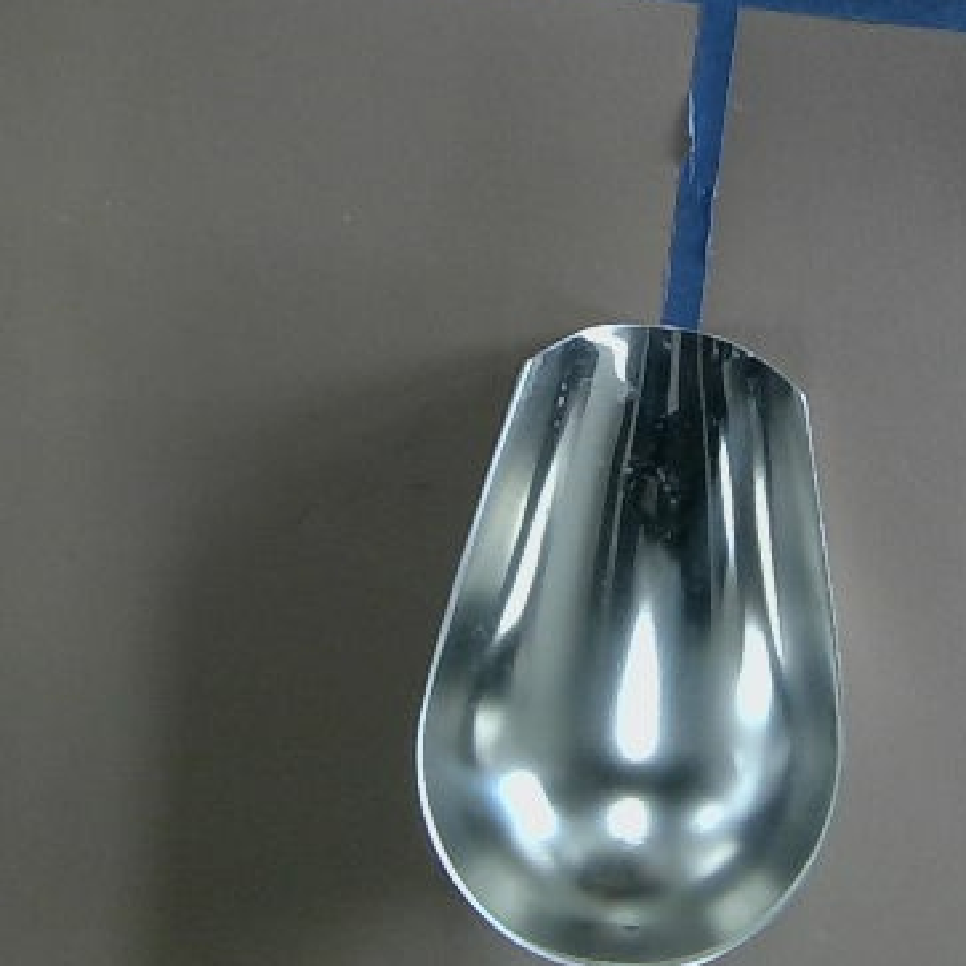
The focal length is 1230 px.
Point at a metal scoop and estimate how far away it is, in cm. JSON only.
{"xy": [629, 719], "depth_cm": 29.2}
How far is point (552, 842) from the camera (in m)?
0.288
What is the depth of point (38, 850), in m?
0.324
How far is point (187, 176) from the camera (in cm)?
32.0
